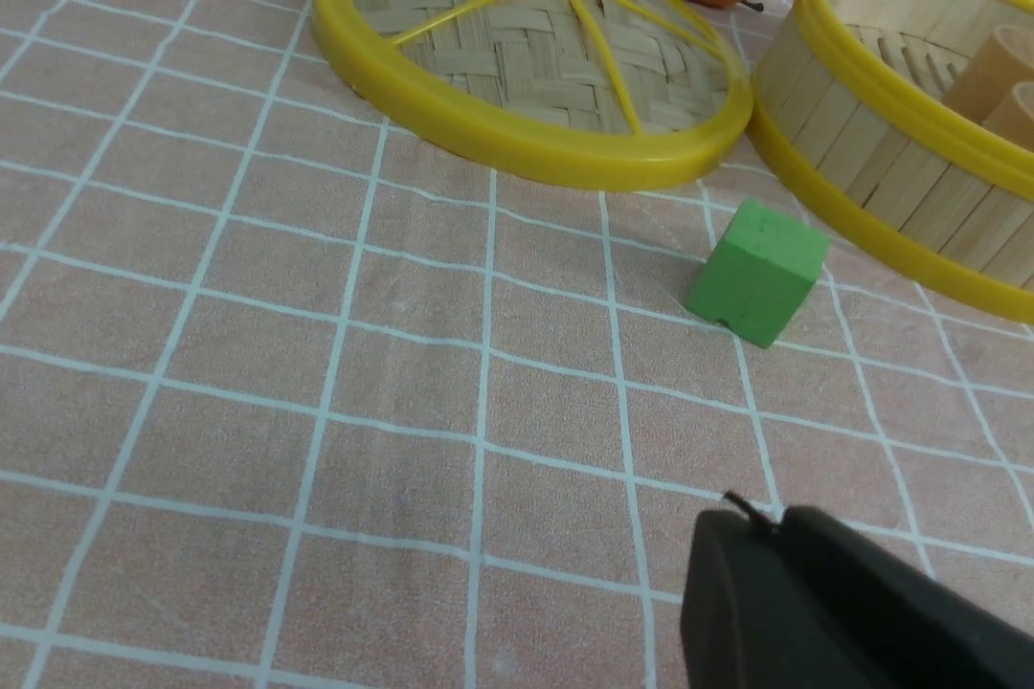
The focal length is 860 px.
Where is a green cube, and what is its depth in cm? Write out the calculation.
Location: (755, 272)
Opposite edges: (729, 329), (790, 217)
Apparent size = √((790 − 729)² + (329 − 217)²) = 128 px
Physical size ≈ 4.7 cm
Depth = focal length × physical size ÷ apparent size = 860 × 4.7 ÷ 128 = 31.6 cm
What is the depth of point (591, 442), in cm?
27.4
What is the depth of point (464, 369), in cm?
28.2
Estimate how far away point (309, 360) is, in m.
0.269
